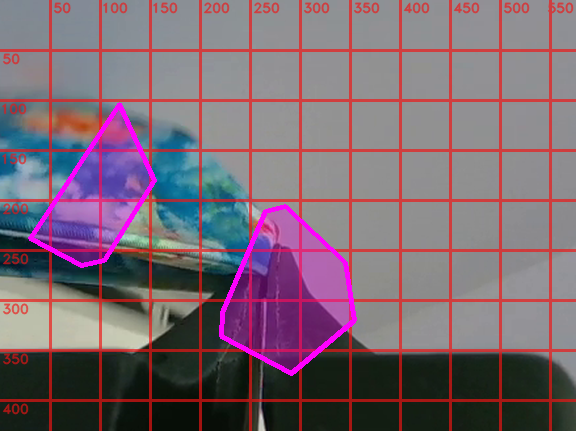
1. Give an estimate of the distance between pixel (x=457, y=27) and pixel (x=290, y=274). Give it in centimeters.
23.3
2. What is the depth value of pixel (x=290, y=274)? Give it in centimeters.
12.1
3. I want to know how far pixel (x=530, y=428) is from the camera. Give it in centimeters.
3.1
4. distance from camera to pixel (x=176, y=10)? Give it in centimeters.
29.6
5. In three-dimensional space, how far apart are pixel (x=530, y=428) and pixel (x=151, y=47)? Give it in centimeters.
32.7
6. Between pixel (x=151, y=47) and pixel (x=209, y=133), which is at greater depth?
pixel (x=209, y=133)
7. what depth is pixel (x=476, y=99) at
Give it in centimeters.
33.4
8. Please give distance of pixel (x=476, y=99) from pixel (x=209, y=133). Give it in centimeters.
18.7
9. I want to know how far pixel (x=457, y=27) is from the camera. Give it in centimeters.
29.4
